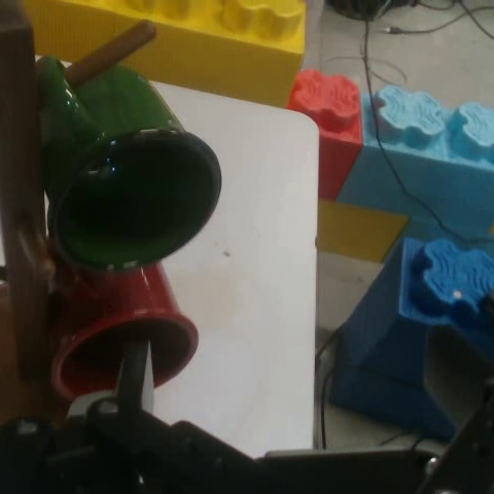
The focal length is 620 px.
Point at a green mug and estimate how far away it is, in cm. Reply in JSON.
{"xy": [133, 182], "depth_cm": 35.4}
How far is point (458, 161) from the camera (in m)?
1.054
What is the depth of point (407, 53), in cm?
182.0
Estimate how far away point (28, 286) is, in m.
0.356
